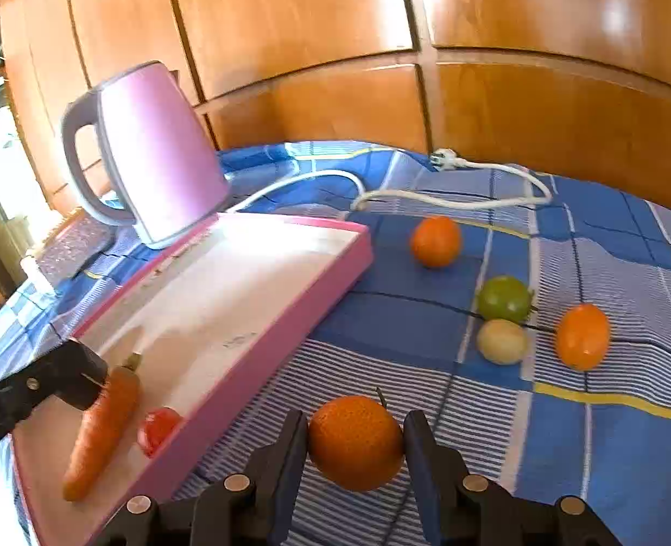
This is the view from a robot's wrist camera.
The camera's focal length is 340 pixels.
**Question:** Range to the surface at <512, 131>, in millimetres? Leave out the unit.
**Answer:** 356

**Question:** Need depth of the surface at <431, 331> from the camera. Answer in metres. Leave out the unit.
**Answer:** 0.195

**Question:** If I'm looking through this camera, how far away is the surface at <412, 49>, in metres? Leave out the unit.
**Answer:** 0.349

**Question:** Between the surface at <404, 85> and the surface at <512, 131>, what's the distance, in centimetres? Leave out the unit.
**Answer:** 15.0

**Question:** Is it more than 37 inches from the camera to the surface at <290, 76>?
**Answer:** No

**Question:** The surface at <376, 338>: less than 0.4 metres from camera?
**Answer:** Yes

